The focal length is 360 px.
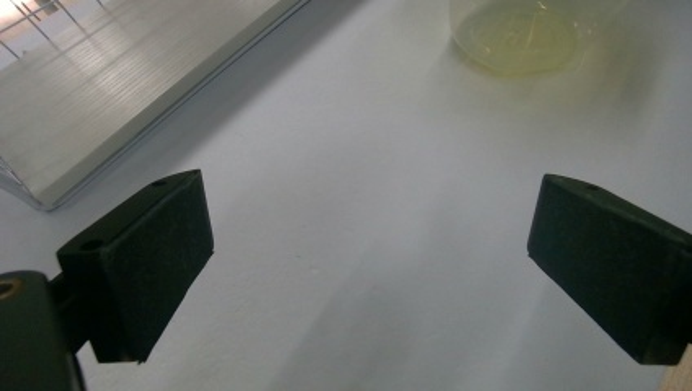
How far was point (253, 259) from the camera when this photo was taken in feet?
0.540

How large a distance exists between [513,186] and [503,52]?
9.5 cm

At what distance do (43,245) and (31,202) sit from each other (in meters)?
0.026

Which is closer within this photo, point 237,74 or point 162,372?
point 162,372

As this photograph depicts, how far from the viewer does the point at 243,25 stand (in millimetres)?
242

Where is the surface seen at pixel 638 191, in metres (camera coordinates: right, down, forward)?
(0.128, -0.002, 0.153)

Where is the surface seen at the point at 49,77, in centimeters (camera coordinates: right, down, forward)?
(-21.0, -8.4, 24.9)

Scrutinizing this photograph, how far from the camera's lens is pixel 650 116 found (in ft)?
0.565

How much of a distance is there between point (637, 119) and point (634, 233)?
0.482 feet

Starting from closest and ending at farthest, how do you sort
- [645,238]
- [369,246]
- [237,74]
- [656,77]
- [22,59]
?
1. [645,238]
2. [369,246]
3. [656,77]
4. [237,74]
5. [22,59]

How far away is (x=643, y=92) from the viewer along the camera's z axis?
181 millimetres

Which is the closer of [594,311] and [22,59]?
[594,311]

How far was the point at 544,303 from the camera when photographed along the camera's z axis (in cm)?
13.5

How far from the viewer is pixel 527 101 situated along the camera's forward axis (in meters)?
0.189

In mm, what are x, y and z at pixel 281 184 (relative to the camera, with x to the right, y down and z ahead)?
(-34, -6, 184)

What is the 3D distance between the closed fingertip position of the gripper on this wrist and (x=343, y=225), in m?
0.057

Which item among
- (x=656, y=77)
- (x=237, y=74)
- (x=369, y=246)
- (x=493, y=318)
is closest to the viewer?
(x=493, y=318)

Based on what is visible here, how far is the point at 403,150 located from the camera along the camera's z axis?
184 mm

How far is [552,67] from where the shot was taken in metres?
0.199

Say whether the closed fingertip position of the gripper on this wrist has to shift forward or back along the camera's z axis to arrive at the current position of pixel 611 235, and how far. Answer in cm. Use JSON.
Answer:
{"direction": "back", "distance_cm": 4.3}

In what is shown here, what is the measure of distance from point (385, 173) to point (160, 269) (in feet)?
0.399

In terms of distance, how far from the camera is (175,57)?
236 millimetres

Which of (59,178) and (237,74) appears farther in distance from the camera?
(237,74)

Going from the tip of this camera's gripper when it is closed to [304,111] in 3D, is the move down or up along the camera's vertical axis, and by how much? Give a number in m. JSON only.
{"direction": "up", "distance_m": 0.052}

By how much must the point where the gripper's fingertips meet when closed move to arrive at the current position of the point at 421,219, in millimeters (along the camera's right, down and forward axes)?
(25, 9, 51)

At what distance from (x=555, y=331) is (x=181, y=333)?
150mm

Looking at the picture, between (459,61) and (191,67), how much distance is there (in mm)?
168
